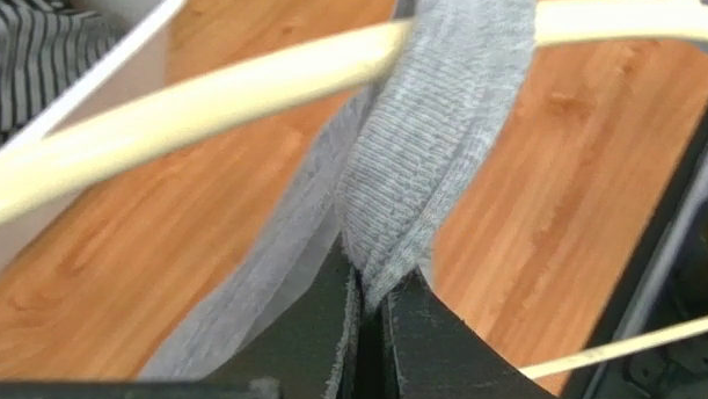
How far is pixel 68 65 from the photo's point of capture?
1.640 ft

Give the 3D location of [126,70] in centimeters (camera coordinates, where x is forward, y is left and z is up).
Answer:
(49.4, 14.9, 8.5)

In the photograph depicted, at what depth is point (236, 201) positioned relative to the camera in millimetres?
621

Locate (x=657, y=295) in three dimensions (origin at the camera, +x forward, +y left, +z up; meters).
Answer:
(0.641, -0.260, -0.081)

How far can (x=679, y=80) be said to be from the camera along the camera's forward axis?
0.745 metres

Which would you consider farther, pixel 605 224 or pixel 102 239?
pixel 605 224

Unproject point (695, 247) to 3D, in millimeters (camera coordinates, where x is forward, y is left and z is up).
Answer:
(666, -306, -43)

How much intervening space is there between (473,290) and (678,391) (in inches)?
7.06

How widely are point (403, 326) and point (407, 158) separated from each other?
0.092 feet

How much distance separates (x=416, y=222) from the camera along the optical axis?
11.4 cm

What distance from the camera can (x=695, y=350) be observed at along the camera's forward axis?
60.9cm

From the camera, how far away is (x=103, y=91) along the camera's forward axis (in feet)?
1.562

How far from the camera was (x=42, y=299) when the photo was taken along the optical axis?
0.565 meters

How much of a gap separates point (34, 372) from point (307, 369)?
0.522 m

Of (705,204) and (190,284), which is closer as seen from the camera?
(190,284)

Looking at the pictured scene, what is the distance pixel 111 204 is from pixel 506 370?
0.564m

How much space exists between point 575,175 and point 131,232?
38.7 cm

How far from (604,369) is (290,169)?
0.303 metres

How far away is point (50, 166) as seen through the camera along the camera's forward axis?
0.339ft

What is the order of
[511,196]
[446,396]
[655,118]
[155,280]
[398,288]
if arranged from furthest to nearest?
[655,118], [511,196], [155,280], [398,288], [446,396]

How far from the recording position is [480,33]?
11.5 centimetres

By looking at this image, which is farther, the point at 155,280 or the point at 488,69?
the point at 155,280

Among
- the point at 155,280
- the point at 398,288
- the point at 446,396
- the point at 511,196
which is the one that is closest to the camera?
the point at 446,396
